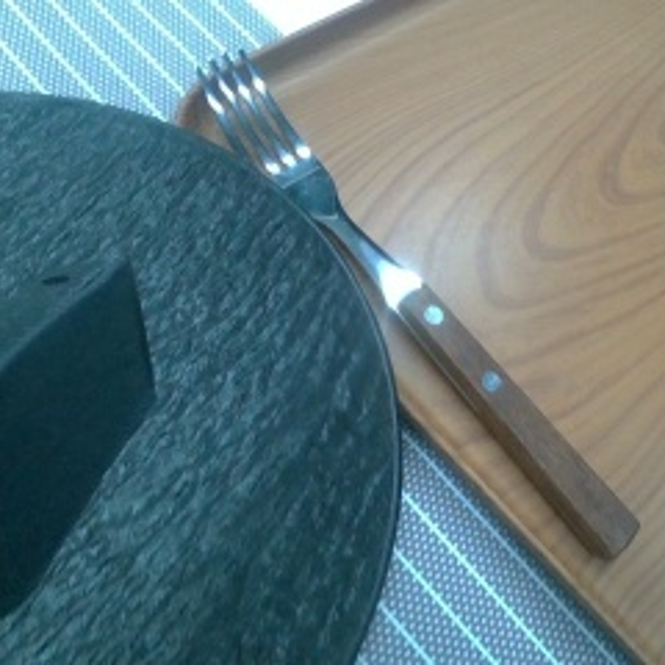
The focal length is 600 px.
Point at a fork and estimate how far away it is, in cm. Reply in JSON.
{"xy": [264, 139], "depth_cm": 20.5}
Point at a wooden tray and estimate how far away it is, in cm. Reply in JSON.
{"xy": [588, 153], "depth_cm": 24.1}
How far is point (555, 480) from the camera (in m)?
0.173
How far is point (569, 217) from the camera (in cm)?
22.5
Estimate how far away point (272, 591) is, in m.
0.142
